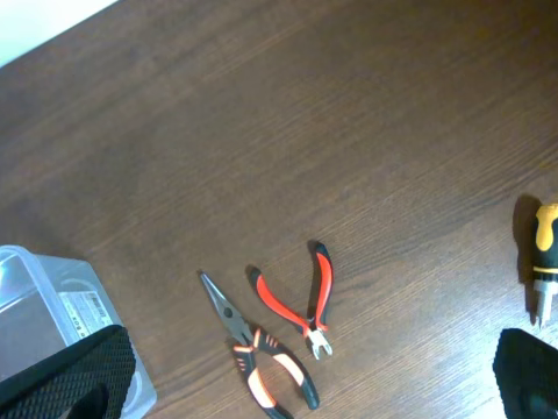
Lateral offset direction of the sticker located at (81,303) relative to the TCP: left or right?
left
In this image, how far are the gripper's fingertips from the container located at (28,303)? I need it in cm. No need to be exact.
42
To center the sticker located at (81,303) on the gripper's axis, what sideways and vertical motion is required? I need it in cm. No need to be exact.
left: 20, down: 14
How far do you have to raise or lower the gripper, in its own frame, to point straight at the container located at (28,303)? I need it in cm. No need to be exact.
down: 18
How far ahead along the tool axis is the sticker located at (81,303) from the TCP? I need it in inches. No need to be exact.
7
